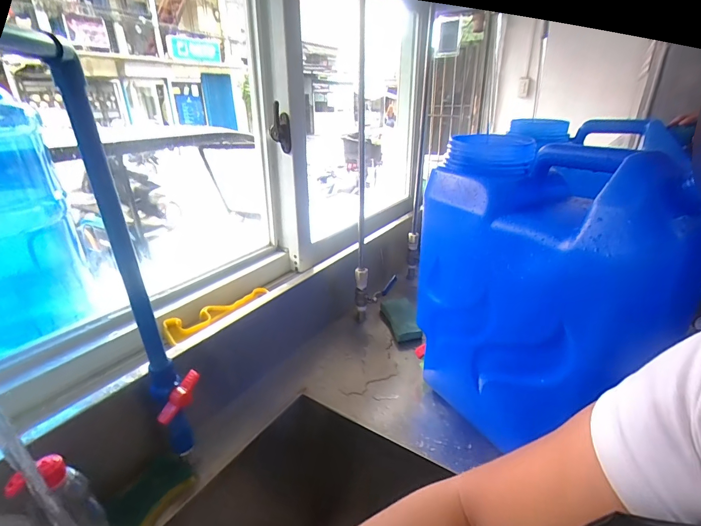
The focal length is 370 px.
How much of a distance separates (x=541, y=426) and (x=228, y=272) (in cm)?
56.5

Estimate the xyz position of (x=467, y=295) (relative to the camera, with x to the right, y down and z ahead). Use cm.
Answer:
(15.5, 4.4, 49.4)

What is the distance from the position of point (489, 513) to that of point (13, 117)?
73.2 cm

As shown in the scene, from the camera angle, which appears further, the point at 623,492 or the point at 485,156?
the point at 485,156

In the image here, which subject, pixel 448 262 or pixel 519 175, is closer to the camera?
pixel 519 175

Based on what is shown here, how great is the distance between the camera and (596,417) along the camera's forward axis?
24.1cm

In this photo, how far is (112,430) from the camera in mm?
495

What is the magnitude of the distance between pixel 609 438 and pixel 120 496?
0.546 meters

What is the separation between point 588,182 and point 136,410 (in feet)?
2.191

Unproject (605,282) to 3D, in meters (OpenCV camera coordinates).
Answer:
(0.241, 0.019, 0.353)

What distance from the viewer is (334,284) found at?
0.808 metres

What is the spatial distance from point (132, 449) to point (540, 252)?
1.869 feet

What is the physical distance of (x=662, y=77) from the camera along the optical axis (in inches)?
36.87

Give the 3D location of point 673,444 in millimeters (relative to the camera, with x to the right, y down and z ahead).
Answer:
(166, 93, 192)

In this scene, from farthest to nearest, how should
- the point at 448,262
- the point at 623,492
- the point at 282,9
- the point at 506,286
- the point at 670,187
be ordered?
1. the point at 282,9
2. the point at 448,262
3. the point at 506,286
4. the point at 670,187
5. the point at 623,492

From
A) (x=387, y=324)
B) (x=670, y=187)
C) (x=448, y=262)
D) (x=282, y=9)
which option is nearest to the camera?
(x=670, y=187)

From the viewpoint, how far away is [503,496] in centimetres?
26.9

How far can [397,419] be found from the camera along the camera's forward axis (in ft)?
1.998

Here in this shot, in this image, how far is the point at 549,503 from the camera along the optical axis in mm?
242

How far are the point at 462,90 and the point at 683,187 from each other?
8.157 ft

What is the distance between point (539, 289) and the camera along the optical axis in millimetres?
404

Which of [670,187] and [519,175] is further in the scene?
[519,175]

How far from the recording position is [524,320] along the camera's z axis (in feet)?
1.403
